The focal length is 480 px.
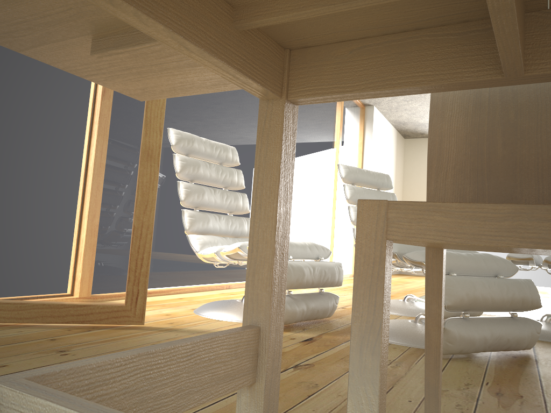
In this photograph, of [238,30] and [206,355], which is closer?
[206,355]

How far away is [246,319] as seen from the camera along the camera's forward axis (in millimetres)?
819

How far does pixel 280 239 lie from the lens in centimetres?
83

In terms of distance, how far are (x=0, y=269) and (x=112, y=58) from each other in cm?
120

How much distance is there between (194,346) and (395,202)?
0.33 meters

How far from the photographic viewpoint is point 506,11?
49 centimetres

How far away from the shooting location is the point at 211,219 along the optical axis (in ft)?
8.38

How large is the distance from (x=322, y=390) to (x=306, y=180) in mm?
3895

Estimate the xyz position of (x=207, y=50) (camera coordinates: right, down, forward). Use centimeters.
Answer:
(-9, -20, 66)

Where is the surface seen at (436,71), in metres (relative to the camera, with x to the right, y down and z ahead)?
(0.24, -0.18, 0.72)

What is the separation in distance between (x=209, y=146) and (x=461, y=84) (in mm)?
2187

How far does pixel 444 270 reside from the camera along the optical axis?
96 cm

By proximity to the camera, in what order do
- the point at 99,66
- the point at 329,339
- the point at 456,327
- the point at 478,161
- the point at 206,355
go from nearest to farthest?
the point at 206,355 < the point at 478,161 < the point at 99,66 < the point at 456,327 < the point at 329,339

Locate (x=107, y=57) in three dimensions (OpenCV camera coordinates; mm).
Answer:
(-335, -270, 953)

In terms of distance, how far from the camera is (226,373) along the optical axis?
0.72 metres

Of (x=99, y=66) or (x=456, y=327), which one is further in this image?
(x=456, y=327)

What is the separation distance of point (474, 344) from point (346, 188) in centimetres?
167

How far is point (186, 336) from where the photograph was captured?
1.81m

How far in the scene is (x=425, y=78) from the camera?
726 millimetres

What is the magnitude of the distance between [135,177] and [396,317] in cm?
170

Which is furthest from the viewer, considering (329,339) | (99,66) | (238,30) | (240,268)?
(240,268)

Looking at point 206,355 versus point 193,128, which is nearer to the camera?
point 206,355

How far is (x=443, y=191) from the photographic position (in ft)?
3.11
